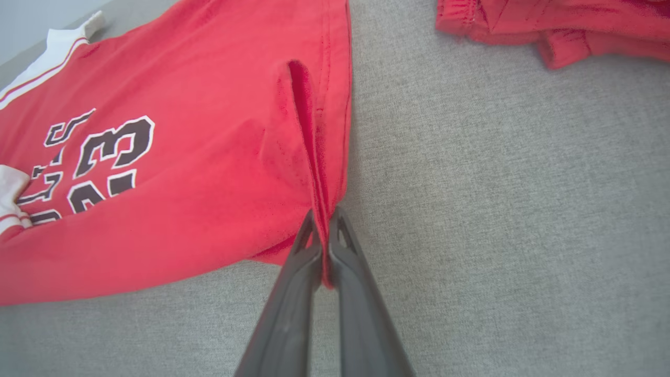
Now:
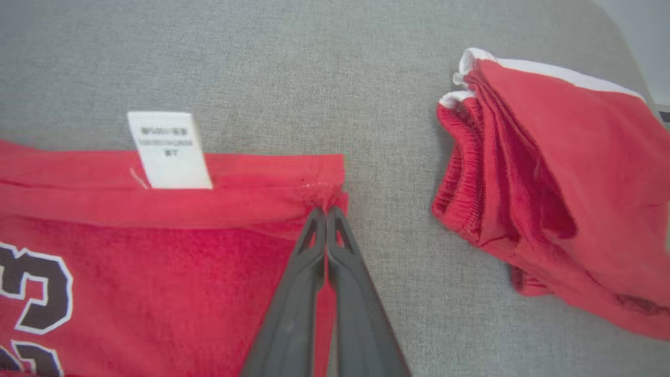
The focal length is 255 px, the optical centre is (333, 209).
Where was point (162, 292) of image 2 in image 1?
[219, 167]
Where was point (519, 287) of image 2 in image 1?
[551, 60]
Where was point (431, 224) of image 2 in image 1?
[441, 44]
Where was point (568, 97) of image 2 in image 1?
out of view
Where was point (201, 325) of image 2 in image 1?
[254, 182]
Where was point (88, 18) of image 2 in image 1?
[129, 22]
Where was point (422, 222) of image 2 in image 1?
[431, 45]
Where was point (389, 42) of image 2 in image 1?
out of view
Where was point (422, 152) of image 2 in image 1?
out of view
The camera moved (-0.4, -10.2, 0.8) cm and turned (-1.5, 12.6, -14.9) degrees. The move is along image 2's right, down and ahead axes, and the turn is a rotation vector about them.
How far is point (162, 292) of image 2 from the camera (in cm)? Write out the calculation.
Same point in image 1: (219, 167)
Lens distortion: small
With the camera's turn undone = (219, 167) rotated by (1.5, -12.6, 14.9) degrees = (161, 114)
Parallax in y = 114 - 292 = -178 px
Pixels from centre = 114 - 209 = -95 px
Depth = (focal length · move down - pixels from centre · move ahead) / parallax = (255 · (-10.2) - (-95) · 0.8) / (-178) = (-2601 - (-76)) / (-178) = -2525 / (-178) = 14.2 cm
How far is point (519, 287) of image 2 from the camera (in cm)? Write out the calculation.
Same point in image 1: (551, 60)
Lens distortion: too large to triangulate
Estimated depth ≈ 14.7 cm
